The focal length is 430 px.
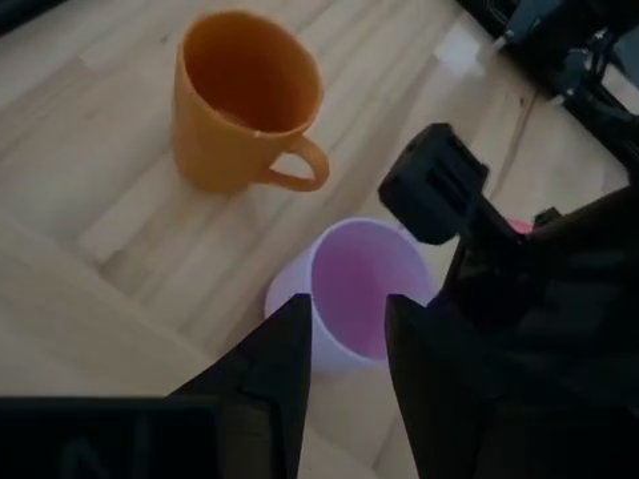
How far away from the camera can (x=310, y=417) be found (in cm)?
29.9

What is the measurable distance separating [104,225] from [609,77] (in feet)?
2.334

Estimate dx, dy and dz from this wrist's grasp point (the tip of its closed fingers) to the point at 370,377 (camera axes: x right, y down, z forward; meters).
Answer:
(0.030, 0.085, 0.219)

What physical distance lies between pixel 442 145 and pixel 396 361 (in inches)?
4.24

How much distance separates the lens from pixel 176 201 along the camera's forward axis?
0.306 metres

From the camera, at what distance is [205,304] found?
0.957 feet

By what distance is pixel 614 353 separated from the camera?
0.462ft

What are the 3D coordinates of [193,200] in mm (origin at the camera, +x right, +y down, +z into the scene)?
(-91, -28, 312)

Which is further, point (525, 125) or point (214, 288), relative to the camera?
point (525, 125)

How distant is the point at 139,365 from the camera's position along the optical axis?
0.223 meters

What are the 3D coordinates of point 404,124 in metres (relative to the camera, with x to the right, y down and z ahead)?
(0.084, -0.115, 0.432)

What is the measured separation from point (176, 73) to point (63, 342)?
15.4 cm

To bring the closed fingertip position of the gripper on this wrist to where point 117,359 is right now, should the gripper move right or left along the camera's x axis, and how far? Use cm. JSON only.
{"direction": "left", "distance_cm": 11.3}

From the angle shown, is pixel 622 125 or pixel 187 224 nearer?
pixel 187 224

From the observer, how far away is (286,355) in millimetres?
71

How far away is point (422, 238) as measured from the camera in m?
0.177

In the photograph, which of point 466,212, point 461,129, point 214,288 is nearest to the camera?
point 466,212

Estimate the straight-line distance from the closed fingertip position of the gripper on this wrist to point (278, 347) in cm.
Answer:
3.9

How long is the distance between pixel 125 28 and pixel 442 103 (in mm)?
316

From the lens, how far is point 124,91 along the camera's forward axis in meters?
0.316

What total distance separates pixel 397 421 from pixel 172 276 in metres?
0.199

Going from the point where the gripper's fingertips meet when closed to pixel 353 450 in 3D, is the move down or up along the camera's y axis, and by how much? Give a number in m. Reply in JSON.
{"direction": "down", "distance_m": 0.130}

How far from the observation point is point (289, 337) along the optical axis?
0.078m

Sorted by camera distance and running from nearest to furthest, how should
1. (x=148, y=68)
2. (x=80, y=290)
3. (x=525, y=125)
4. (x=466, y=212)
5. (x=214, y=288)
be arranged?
(x=466, y=212), (x=80, y=290), (x=214, y=288), (x=148, y=68), (x=525, y=125)

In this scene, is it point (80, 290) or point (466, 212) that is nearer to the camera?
point (466, 212)

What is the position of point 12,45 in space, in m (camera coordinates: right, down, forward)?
(-0.210, -0.133, 0.291)

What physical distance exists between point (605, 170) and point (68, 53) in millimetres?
620
